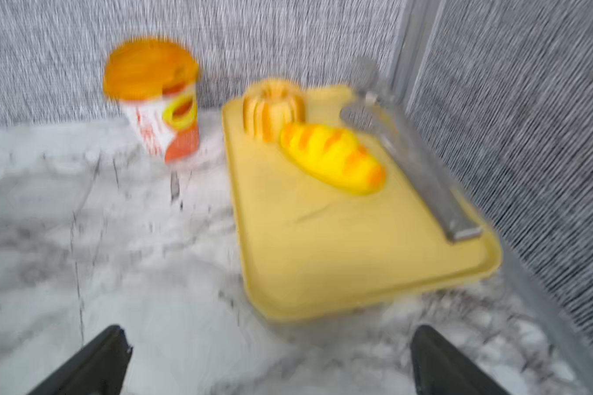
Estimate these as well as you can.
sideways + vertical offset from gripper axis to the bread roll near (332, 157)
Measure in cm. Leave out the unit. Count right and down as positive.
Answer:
6.2, 3.2
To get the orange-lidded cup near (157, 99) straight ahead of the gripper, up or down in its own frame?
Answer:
up
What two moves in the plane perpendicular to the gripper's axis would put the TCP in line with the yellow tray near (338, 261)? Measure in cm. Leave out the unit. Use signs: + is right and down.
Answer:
5.7, 8.7
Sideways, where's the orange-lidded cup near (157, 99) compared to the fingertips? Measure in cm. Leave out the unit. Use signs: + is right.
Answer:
-11.6
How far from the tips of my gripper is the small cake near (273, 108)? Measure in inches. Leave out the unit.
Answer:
11.4
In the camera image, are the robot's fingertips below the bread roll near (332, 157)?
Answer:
yep
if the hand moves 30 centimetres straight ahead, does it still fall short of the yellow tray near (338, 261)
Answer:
nope
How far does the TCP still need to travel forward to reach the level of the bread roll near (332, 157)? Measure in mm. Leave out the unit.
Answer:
226
